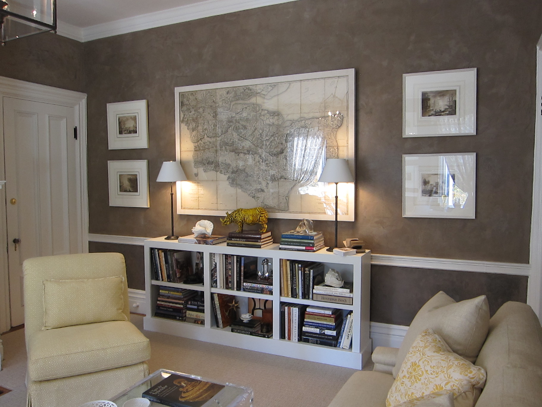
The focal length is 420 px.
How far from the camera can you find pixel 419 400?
1240 mm

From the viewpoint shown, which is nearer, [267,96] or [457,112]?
[457,112]

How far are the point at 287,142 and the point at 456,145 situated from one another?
1323mm

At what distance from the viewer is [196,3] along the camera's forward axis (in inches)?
151

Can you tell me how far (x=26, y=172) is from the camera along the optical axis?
4.06 m

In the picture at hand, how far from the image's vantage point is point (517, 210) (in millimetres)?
2939

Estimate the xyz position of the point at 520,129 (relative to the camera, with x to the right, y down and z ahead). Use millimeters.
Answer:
(1736, -512, 2906)

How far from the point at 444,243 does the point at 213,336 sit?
80.4 inches

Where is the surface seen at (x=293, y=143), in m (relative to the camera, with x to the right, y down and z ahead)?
(0.19, -0.51, 3.54)

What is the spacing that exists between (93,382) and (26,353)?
4.46 ft

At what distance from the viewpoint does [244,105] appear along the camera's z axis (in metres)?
3.73

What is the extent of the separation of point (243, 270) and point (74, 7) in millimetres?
2910

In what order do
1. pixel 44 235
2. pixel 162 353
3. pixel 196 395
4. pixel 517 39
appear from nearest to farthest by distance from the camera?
pixel 196 395 < pixel 517 39 < pixel 162 353 < pixel 44 235

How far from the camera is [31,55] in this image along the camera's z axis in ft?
13.2

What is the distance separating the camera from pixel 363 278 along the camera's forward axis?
3.13 meters

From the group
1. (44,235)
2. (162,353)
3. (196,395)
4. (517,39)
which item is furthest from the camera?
(44,235)

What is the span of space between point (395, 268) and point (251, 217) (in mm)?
1239

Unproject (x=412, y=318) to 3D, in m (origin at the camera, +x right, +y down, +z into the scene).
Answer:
(1.10, 0.90, 3.25)

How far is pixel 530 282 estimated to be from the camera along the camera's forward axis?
2.91 meters

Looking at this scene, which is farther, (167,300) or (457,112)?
(167,300)

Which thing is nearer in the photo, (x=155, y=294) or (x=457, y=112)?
(x=457, y=112)

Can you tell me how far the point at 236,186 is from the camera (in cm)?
380

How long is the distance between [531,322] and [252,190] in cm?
244
